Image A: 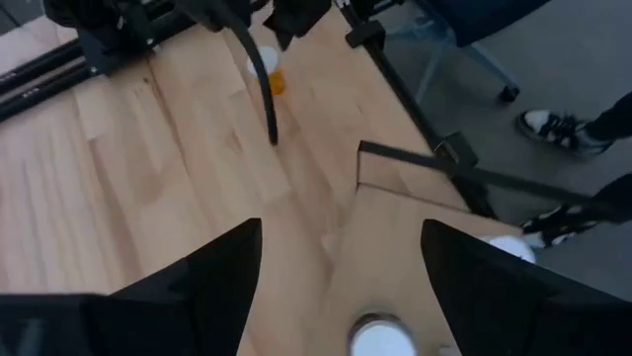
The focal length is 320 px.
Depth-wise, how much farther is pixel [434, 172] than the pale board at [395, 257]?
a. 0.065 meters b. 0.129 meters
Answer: a
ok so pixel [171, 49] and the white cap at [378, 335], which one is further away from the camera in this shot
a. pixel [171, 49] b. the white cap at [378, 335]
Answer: a
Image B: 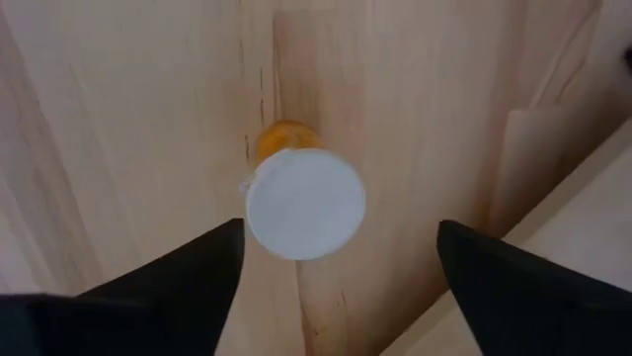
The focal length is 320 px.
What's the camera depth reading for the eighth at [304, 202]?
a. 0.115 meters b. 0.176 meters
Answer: a
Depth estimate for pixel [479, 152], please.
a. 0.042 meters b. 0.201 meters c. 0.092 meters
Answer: b
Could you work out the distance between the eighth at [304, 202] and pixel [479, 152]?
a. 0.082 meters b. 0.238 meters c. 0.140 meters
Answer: c
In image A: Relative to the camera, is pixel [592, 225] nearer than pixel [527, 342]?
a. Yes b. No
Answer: b
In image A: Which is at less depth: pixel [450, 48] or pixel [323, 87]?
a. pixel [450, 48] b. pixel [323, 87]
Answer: b
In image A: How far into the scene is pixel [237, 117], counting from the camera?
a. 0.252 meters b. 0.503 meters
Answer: b
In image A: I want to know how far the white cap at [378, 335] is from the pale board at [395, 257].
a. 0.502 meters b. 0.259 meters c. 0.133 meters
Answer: c
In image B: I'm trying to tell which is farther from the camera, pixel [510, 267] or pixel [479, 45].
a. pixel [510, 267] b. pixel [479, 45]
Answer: b
